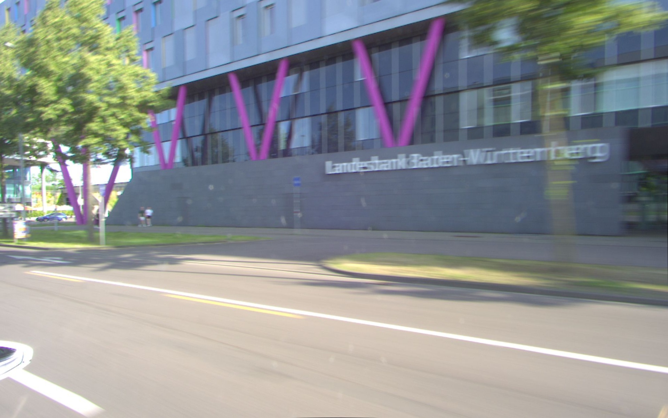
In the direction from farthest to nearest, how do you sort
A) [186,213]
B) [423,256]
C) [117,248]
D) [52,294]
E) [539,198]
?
[186,213] → [539,198] → [117,248] → [423,256] → [52,294]

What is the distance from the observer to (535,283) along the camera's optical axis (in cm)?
698

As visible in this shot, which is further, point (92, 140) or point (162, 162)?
point (162, 162)

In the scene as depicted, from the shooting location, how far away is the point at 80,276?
28.5 feet

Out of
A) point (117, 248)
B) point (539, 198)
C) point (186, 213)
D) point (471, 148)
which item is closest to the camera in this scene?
point (117, 248)

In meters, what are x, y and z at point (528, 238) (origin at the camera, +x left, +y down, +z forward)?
(-8.79, 1.01, 15.47)

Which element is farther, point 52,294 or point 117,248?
point 117,248

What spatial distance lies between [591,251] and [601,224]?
5718 mm

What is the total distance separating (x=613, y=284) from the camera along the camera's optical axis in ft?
22.0

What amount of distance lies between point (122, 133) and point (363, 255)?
42.1ft

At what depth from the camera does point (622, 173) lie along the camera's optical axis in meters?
15.6

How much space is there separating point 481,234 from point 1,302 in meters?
18.0

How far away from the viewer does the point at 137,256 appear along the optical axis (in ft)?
41.5

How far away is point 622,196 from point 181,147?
33.2m

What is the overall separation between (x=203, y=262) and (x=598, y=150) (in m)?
17.8

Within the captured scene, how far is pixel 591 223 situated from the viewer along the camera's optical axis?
1618 cm

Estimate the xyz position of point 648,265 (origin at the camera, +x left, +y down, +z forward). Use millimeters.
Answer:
(-8575, 1311, 9329)

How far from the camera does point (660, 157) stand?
1770 centimetres

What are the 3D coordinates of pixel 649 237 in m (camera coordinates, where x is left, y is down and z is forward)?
(-13.95, 0.94, 15.14)

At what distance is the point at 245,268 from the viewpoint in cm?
977

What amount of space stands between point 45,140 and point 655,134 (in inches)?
1320

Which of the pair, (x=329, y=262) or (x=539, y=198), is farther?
(x=539, y=198)

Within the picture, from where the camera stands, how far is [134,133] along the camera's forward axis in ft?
57.5
